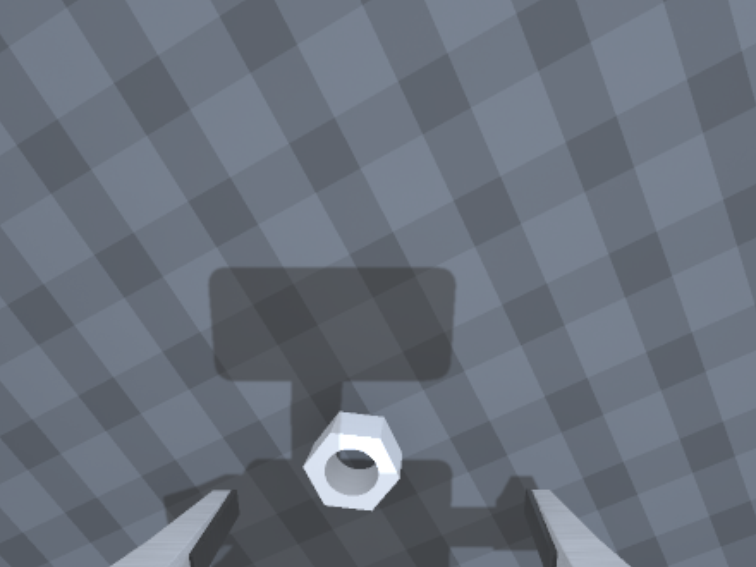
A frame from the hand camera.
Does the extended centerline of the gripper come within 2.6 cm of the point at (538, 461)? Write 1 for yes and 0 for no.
0

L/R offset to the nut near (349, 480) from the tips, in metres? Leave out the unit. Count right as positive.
-0.011

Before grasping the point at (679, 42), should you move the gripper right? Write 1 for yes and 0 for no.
1

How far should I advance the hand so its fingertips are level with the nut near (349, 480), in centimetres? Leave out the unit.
0.7

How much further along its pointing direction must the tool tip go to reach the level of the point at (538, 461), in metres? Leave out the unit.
0.012

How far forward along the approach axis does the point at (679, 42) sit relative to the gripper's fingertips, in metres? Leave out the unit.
0.009

